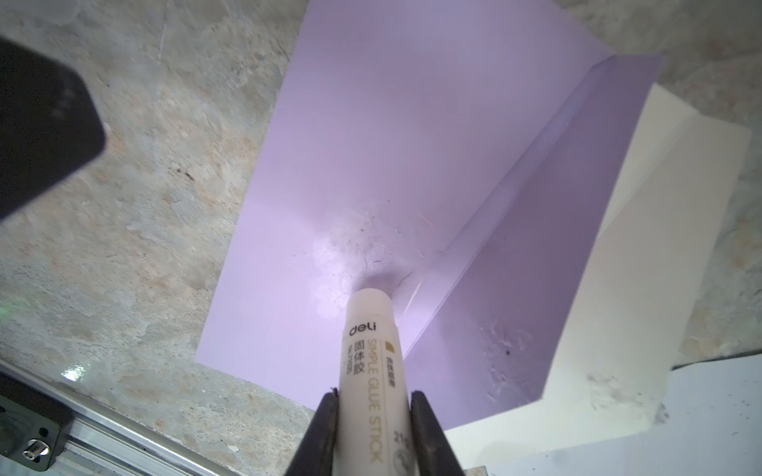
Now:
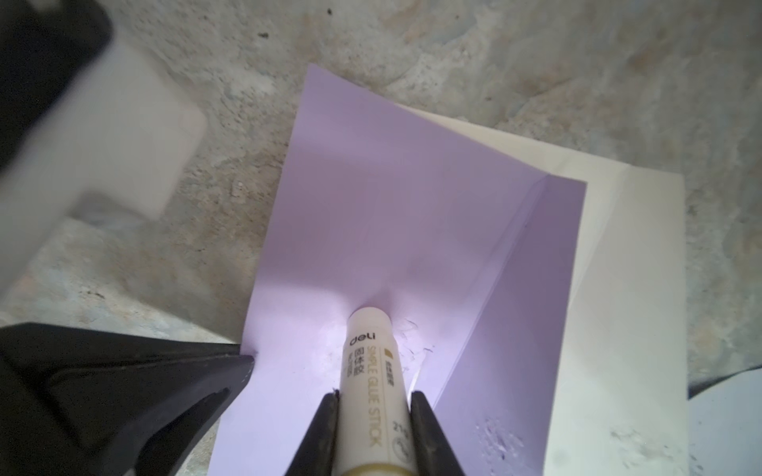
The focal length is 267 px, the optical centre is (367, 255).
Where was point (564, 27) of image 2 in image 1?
out of view
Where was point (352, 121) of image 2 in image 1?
[512, 42]
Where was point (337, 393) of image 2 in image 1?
on the gripper
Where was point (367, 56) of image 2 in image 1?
out of view
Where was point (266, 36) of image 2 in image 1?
out of view
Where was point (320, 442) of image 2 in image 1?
on the gripper
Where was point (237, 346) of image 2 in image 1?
moved
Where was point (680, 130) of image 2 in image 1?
out of view
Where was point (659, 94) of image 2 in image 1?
out of view
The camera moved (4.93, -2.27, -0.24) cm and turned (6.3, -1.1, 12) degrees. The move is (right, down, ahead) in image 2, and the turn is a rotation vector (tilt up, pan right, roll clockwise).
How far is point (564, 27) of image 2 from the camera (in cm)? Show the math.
Same point in image 1: out of view, so can't triangulate
Depth by eye ≈ 10.6 cm
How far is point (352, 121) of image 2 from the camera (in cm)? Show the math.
Same point in image 1: (512, 42)
Lens distortion: small, but non-square pixels can throw off triangulation
Depth by eye ≈ 11.5 cm
